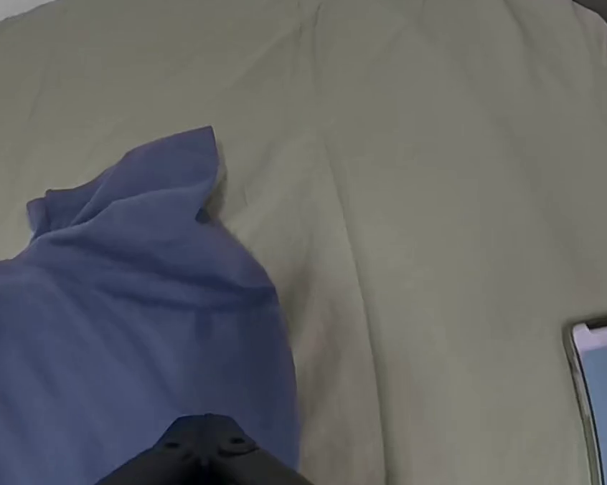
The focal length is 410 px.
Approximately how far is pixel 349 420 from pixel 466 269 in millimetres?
125

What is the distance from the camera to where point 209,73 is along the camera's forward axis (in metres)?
0.395

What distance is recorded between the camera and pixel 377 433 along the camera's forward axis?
20.1 cm

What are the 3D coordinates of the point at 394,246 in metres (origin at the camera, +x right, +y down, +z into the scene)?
(0.061, 0.003, 0.270)

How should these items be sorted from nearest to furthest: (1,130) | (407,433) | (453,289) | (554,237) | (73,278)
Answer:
(407,433) → (73,278) → (453,289) → (554,237) → (1,130)

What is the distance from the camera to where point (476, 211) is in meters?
0.287

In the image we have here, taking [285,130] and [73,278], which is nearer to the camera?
[73,278]

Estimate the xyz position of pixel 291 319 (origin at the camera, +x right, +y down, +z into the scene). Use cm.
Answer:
(-0.6, 4.5, 23.8)

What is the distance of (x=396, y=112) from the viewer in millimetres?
349

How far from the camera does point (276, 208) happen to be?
286 millimetres

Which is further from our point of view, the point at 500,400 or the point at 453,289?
the point at 453,289

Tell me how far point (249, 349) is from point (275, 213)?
0.345 feet

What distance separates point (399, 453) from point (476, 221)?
0.168m

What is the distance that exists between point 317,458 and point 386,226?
0.510ft

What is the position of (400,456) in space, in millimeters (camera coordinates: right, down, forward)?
(56, 110, 194)

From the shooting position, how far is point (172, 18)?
0.505 meters

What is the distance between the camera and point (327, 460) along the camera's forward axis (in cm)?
19.1

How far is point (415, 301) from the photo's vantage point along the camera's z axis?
247 mm

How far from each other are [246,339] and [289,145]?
0.171 m

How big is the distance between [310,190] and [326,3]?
1.155 feet

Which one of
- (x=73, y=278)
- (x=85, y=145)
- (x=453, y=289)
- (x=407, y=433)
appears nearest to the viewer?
(x=407, y=433)

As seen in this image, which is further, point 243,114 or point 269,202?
point 243,114

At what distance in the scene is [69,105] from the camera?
37.6 centimetres
